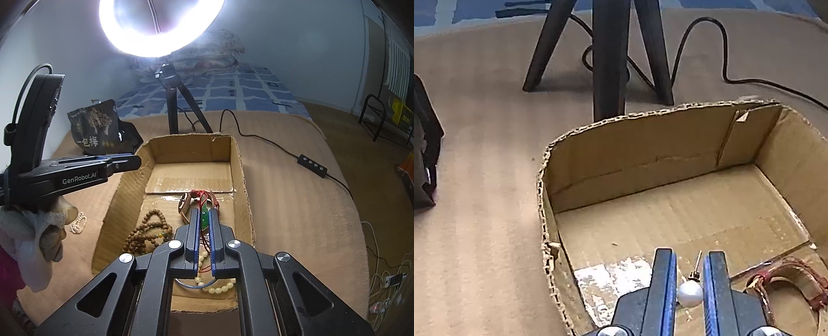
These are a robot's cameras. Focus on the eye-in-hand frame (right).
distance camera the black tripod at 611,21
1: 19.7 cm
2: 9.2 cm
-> 1: 19.7 cm
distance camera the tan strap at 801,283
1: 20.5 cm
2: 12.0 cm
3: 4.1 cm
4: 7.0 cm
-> 1: 20.5 cm
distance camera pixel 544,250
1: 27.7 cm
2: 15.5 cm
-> 2: 15.5 cm
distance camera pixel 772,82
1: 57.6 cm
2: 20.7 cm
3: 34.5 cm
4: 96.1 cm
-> 3: 34.5 cm
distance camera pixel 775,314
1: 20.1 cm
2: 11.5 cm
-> 1: 20.1 cm
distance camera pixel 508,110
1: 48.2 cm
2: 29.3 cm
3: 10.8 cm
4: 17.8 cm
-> 2: 29.3 cm
